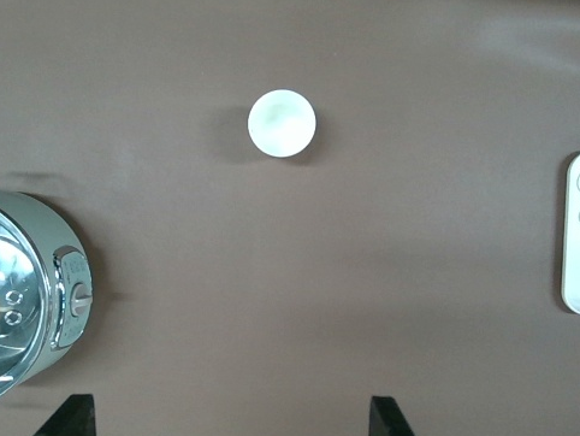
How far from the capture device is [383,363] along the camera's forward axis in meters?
0.638

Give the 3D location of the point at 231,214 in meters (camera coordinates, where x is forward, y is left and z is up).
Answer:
(0.626, 0.079, 0.004)

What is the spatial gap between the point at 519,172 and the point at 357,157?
0.715ft

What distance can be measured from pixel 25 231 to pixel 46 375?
242mm

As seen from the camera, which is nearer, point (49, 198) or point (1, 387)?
point (1, 387)

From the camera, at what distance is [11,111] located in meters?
0.609

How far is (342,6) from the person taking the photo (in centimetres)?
63.3

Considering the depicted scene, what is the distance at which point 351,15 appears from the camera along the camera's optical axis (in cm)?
63.3

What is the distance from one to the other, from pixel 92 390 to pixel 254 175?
0.373m

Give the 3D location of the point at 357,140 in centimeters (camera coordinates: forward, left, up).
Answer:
(63.5, -9.0, 10.3)

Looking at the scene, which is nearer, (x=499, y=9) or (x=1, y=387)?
(x=1, y=387)

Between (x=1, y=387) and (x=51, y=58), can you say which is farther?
(x=51, y=58)

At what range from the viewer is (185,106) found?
2.041 ft

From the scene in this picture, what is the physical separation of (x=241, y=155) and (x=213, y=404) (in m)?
0.342

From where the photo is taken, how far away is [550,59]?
0.647 m

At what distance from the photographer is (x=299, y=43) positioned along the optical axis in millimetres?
630

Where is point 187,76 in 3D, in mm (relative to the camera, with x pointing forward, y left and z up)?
(622, 137, 187)

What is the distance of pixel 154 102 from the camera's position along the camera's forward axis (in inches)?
24.40

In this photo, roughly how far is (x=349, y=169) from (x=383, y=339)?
23.5 centimetres

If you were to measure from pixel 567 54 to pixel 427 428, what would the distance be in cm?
53.5

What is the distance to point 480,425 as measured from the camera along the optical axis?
0.645m
